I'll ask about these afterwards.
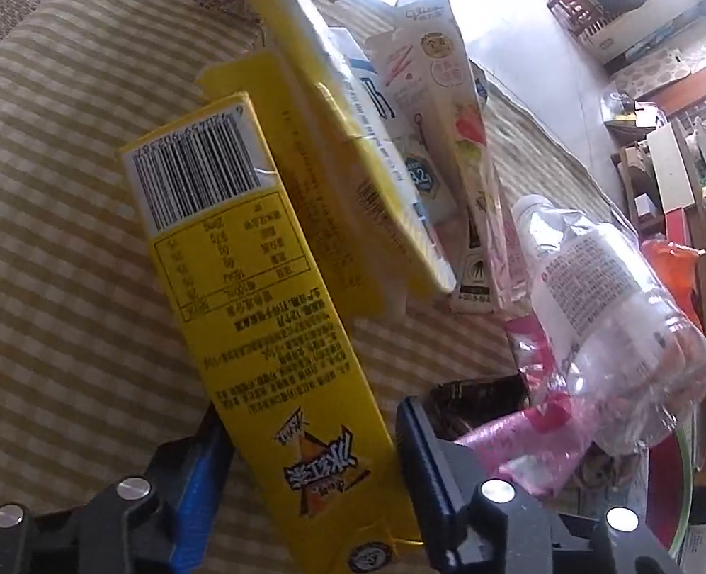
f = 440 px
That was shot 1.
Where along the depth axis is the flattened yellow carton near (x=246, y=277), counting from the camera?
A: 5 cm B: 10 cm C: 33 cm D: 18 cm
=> B
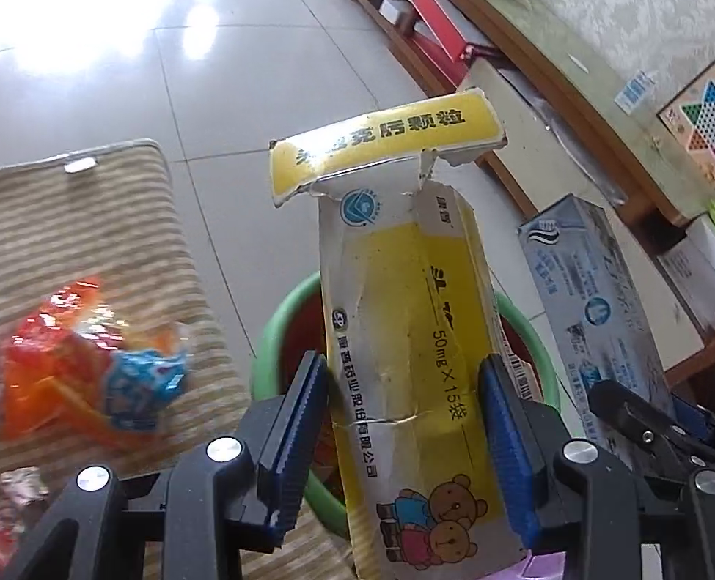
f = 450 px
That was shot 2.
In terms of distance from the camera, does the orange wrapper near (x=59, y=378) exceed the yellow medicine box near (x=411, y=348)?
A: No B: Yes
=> B
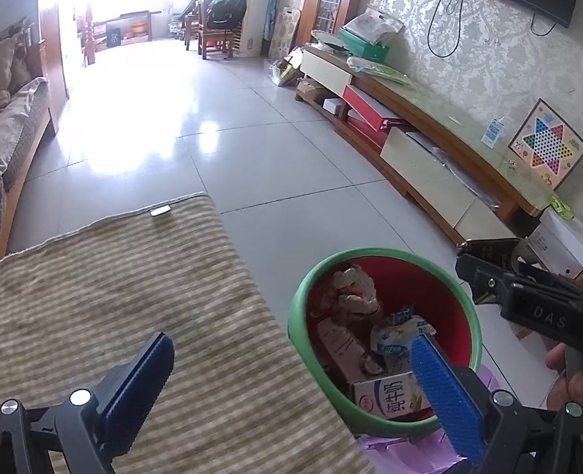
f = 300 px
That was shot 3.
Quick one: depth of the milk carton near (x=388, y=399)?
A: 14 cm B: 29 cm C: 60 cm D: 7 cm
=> B
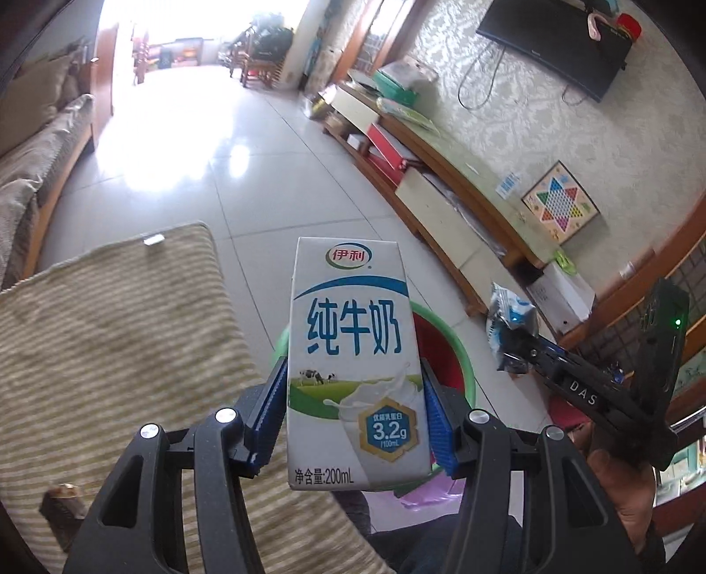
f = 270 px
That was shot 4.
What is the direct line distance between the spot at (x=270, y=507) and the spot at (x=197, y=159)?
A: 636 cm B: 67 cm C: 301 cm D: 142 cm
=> D
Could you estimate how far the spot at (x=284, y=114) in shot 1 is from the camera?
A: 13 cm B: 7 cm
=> A
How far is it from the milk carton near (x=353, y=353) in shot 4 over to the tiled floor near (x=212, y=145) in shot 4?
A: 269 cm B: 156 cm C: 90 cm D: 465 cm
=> B
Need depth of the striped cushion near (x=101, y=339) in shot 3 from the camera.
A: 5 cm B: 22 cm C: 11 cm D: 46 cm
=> B
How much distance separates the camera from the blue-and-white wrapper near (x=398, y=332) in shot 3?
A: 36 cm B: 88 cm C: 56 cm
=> A
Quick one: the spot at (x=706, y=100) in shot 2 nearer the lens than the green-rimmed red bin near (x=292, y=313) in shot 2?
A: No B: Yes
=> A
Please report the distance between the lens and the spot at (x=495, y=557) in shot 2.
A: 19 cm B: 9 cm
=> B
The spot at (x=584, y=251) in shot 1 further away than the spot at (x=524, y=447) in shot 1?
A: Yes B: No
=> A
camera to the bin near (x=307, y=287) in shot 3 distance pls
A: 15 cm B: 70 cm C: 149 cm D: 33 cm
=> D
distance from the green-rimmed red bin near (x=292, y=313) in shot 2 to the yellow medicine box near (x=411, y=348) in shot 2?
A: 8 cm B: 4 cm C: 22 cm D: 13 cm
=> C
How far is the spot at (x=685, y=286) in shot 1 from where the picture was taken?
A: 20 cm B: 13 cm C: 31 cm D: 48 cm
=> A
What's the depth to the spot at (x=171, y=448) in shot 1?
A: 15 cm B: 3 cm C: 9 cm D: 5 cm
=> C
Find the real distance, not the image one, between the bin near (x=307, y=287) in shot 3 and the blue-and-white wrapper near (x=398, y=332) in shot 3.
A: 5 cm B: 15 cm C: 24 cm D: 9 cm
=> B
